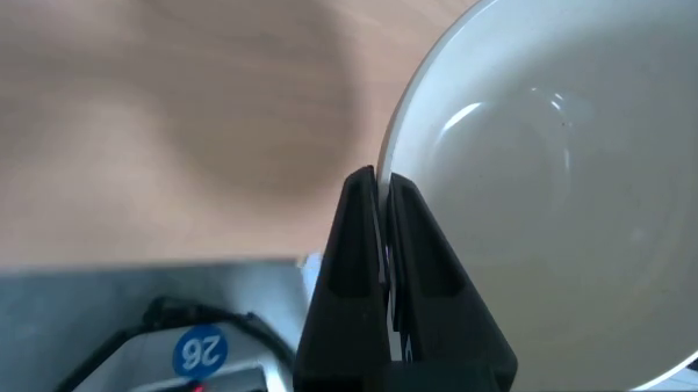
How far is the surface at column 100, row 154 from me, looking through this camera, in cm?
~13.9 cm
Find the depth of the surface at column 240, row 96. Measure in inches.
~6.8 in
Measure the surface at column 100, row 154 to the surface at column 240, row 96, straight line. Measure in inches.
~2.4 in
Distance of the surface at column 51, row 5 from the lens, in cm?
~13.0 cm
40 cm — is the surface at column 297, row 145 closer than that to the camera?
yes
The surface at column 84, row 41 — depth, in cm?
~13.6 cm
